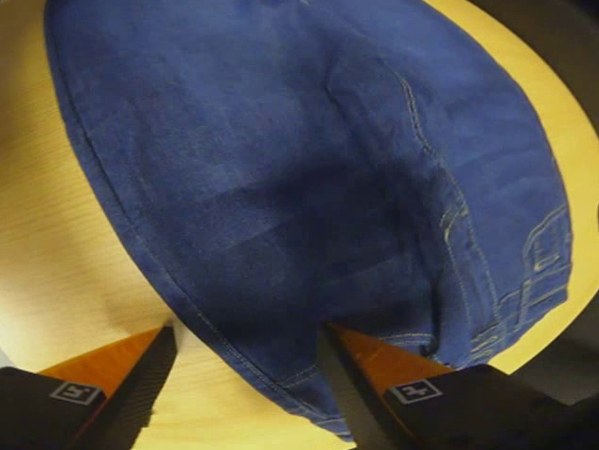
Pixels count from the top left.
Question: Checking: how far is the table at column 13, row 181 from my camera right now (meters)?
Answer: Around 0.11 m.

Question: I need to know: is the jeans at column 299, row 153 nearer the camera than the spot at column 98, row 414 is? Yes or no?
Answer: No.

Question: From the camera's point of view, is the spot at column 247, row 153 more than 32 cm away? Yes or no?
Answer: No.

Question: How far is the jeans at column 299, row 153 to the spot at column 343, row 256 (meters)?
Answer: It's about 0.06 m.

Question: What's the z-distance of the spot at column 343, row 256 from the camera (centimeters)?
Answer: Roughly 16 cm from the viewpoint.

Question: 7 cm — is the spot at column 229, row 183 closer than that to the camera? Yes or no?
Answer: No.

